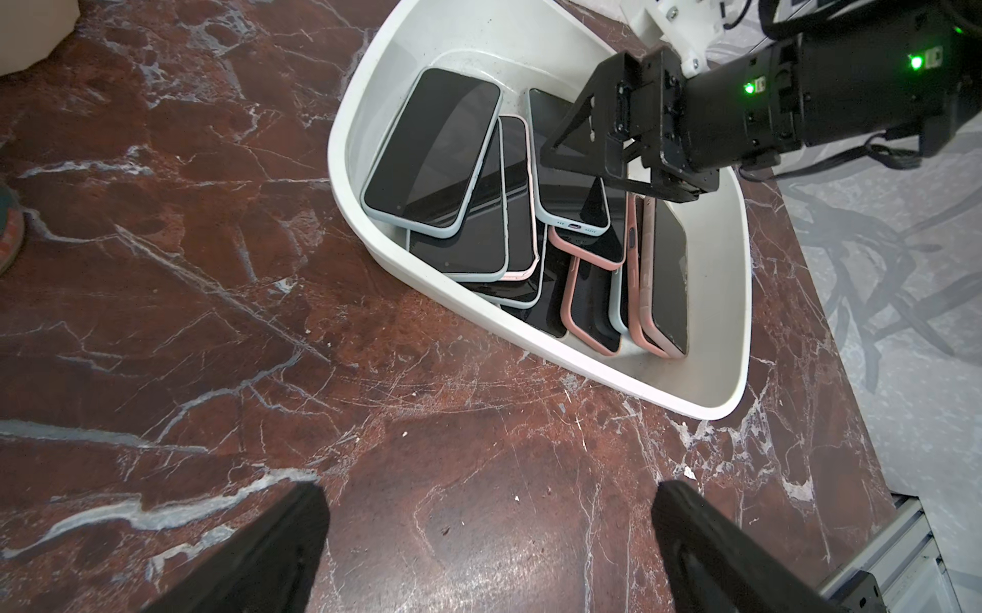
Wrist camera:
Input: Where does the pink-cased phone at pixel (649, 220) sit, left or right, with respect to the gripper?
Output: right
Input: How far to go forward till I'm level with the pink-cased phone at pixel (649, 220)?
Output: approximately 27.4 cm
